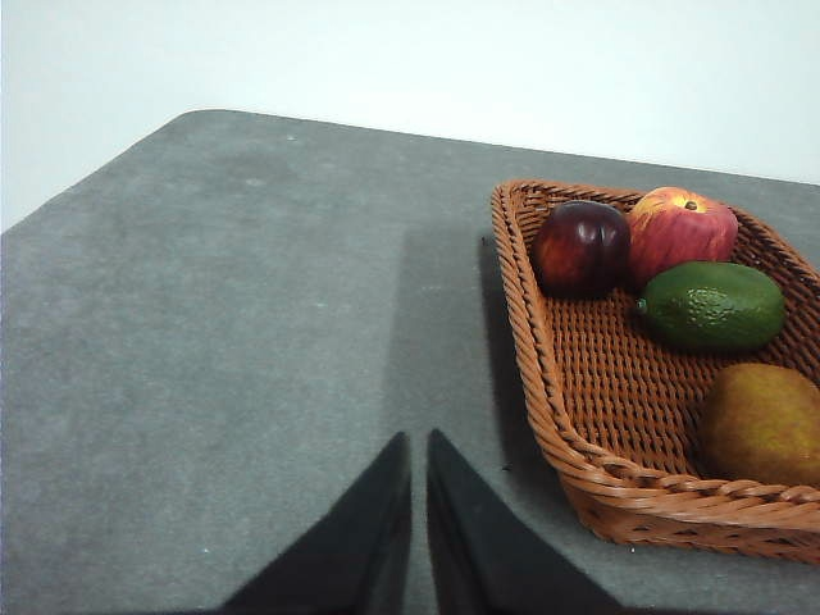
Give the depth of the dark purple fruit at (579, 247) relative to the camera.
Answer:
The camera is separated from the dark purple fruit at (579, 247) by 14 inches.
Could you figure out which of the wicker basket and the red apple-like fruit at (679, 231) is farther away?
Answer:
Looking at the wicker basket and the red apple-like fruit at (679, 231), the one further back is the red apple-like fruit.
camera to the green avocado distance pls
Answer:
The camera is separated from the green avocado by 13 inches.
